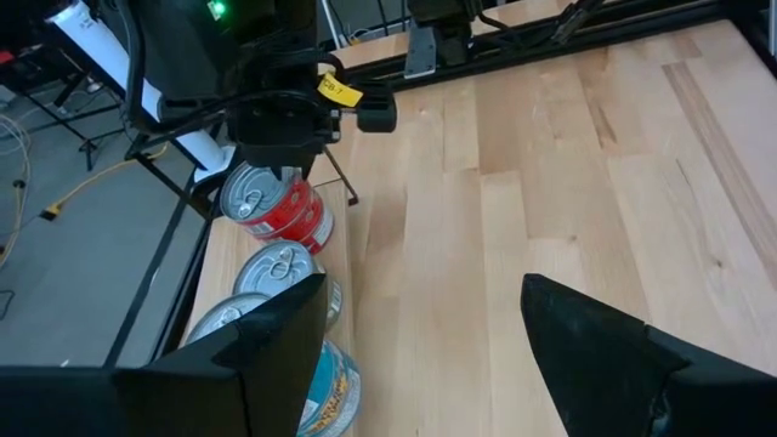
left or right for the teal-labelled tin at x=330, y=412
left
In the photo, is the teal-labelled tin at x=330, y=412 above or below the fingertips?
Below.
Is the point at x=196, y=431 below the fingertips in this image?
Yep.
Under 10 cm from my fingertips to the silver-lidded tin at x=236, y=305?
Nope.
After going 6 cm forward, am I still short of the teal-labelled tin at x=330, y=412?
Yep.
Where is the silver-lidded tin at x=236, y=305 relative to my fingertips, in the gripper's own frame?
Left 12.2 cm; down 9.6 cm; forward 14.6 cm.
